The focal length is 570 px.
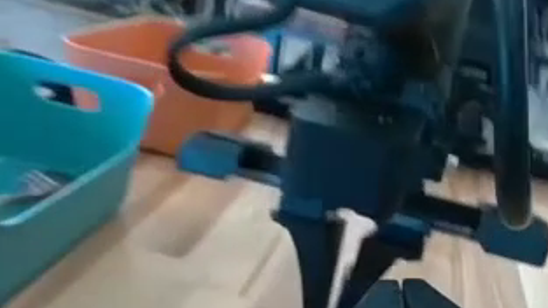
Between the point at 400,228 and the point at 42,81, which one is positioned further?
the point at 42,81

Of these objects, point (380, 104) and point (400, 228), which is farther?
point (400, 228)

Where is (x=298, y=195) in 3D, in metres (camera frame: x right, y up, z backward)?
(0.010, -0.016, -0.226)

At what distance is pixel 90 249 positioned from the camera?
1.163 feet

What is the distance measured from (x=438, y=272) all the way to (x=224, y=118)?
23.5 cm

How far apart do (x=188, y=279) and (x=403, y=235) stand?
5.51 inches

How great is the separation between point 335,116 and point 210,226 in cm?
20.5

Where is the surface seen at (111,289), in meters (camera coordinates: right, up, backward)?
(-0.088, -0.075, -0.319)

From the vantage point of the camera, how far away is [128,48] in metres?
0.612

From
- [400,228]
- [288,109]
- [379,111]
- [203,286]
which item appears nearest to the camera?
[379,111]

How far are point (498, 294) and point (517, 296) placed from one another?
1.5 cm

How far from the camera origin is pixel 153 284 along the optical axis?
329 millimetres

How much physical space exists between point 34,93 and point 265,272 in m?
0.207

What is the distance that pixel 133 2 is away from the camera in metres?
5.723

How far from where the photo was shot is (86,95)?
41.7 centimetres

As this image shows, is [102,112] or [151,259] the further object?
[102,112]

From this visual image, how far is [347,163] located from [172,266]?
17.6cm

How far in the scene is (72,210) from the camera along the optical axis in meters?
0.326

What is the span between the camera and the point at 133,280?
330 mm

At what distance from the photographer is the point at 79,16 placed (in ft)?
16.705

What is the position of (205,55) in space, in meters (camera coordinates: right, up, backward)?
(-0.073, 0.109, -0.662)

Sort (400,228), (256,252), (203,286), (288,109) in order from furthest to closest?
1. (288,109)
2. (256,252)
3. (203,286)
4. (400,228)

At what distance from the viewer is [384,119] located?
0.223 m
